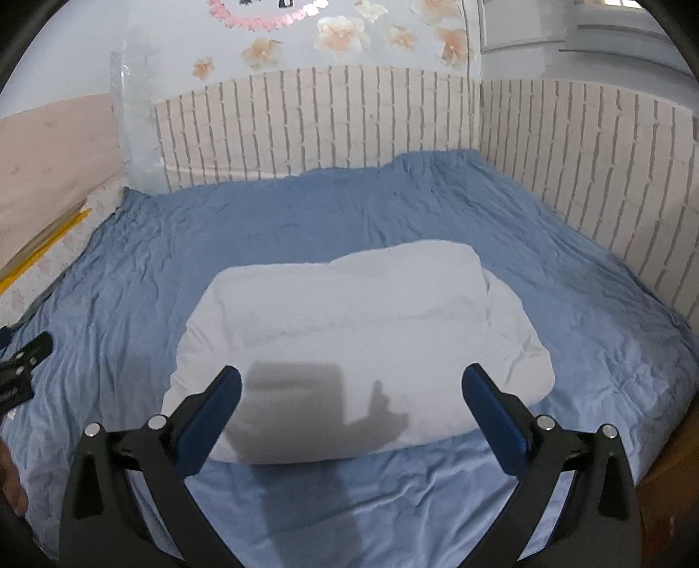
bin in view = No
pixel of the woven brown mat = Not found
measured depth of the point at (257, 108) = 41.7in
